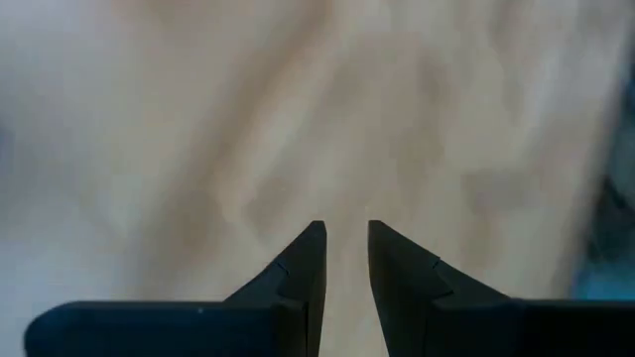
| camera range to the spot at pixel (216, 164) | 257 mm |
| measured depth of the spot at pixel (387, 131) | 312 mm |
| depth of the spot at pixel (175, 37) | 262 mm |
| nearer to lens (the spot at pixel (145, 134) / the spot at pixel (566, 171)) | The spot at pixel (145, 134) |
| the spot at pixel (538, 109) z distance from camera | 386 mm |
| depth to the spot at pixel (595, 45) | 442 mm |
